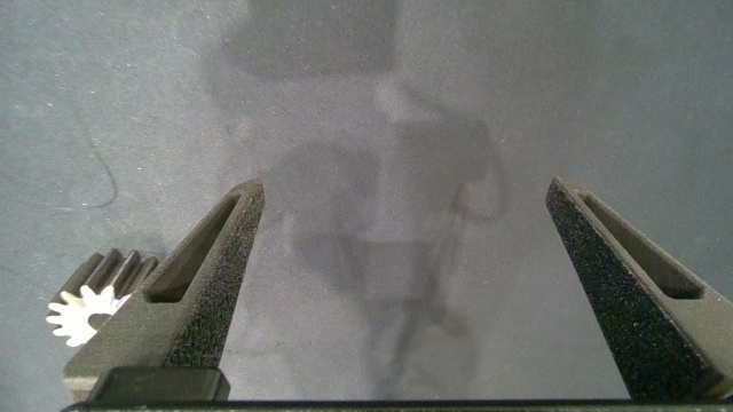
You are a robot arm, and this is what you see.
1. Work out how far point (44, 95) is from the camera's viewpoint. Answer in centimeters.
approximately 15.9 cm
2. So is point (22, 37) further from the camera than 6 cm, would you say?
yes
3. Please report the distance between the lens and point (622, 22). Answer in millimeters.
approximately 175 mm
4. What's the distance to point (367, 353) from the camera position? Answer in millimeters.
approximately 270 mm
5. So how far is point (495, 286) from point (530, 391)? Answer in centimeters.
approximately 14.1 cm
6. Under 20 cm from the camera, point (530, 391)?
no
